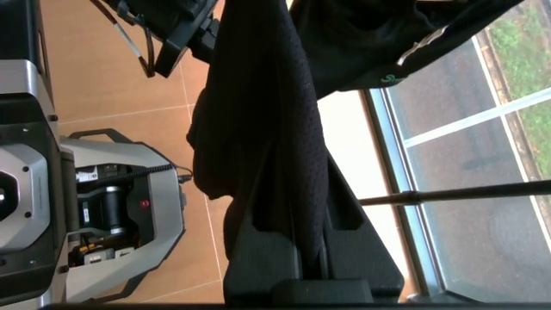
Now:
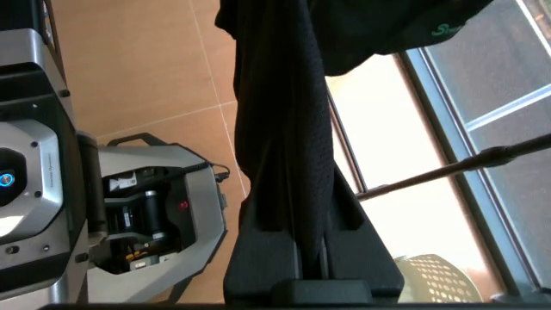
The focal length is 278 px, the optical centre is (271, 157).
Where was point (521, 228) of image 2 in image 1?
[438, 241]
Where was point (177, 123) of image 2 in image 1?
[143, 118]
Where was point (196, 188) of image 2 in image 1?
[159, 187]
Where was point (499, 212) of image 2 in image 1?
[424, 226]
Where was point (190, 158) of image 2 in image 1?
[155, 159]
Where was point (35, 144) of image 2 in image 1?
[27, 168]
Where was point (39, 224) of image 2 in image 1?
[27, 241]
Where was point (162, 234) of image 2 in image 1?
[120, 229]
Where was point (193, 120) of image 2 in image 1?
[159, 117]
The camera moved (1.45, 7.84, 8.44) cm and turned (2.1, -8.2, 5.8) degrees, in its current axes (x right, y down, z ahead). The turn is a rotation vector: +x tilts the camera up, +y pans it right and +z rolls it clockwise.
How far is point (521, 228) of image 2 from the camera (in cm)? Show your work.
Match in image 1: (438, 241)
Lens distortion: too large to triangulate
Depth ~ 122.0 cm
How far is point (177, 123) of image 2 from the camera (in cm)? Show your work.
Match in image 1: (143, 118)
Lens distortion: small
Corrected for the turn = (143, 118) rotated by (-2.1, 8.2, -5.8) degrees = (186, 141)
Disparity in y = 141 - 123 = 18 px
Pixels from centre = 141 - 157 = -16 px
Depth = (focal length * move down - pixels from centre * move ahead) / disparity = (278 * 7.84 - (-16) * 8.44) / 18 = (2179.52 - (-135.04)) / 18 = 2314.56 / 18 = 128.6 cm
